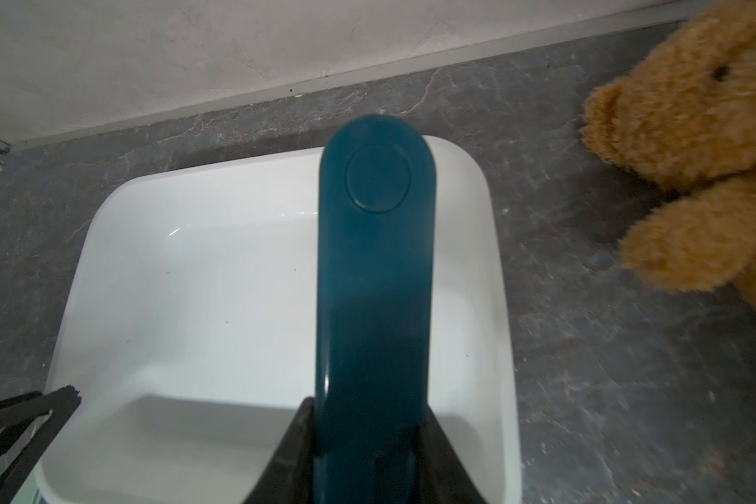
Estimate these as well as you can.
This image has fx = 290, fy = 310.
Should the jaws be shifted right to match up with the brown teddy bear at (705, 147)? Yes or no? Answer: Yes
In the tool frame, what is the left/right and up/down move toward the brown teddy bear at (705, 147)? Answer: Right 207 mm, up 61 mm
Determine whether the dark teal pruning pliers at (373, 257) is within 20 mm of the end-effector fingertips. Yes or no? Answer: No
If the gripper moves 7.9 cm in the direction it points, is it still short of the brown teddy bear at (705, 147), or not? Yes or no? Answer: Yes
